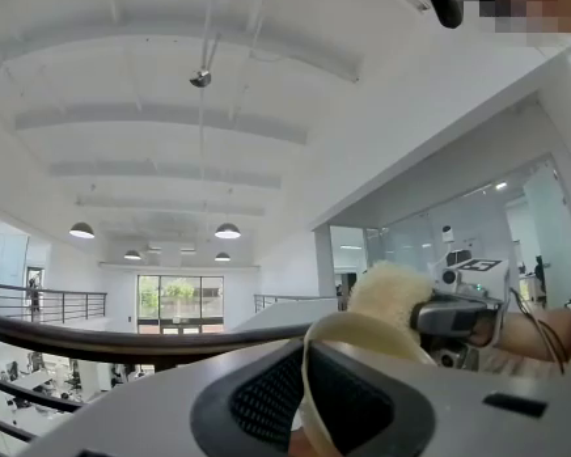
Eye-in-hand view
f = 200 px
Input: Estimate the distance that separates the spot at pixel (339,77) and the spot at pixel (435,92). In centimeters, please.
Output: It's about 130.6 cm.
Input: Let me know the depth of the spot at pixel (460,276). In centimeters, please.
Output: Roughly 20.5 cm.
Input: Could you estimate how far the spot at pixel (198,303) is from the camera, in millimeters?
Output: The depth is 6550 mm.
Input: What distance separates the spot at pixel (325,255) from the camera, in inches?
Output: About 143.2 in from the camera.
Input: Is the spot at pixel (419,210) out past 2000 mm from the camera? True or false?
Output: true
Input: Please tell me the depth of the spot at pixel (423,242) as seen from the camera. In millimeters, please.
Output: About 3248 mm from the camera.
